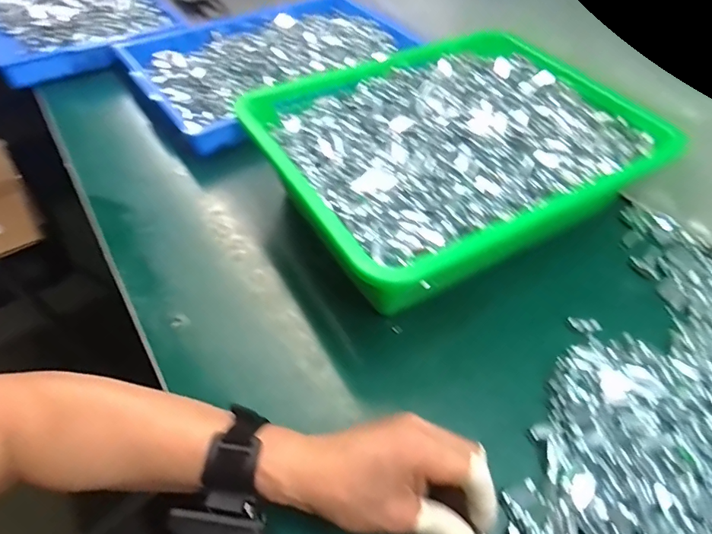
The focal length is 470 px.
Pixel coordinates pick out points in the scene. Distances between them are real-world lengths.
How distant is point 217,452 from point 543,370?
28.8 centimetres

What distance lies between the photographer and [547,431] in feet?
1.26

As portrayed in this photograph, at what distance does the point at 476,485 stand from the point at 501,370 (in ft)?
0.49

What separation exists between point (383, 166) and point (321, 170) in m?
0.06

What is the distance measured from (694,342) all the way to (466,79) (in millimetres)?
364

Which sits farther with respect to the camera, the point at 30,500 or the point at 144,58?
the point at 30,500

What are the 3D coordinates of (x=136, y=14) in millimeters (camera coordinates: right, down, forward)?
(-390, -449, 834)

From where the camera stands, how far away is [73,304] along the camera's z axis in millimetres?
1200

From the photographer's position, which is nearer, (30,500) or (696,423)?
(696,423)

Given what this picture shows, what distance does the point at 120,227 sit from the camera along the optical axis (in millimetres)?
521

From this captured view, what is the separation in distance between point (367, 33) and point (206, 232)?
473mm

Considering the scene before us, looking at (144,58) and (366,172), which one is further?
(144,58)

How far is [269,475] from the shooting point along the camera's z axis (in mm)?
313

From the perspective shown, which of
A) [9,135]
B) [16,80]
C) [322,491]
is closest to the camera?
[322,491]

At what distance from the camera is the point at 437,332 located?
18.09 inches

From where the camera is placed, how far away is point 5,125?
60.66 inches

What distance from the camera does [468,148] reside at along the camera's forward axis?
19.03 inches

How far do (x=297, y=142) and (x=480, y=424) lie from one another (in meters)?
0.34

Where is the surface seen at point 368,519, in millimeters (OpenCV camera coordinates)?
(8, 165, 307)

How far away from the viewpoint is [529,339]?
451 mm

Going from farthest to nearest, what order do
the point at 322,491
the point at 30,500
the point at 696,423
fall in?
the point at 30,500 > the point at 696,423 > the point at 322,491

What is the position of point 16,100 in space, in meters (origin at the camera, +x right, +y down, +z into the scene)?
(-1.078, -0.530, 1.488)

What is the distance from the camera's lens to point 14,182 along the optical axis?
3.164 ft
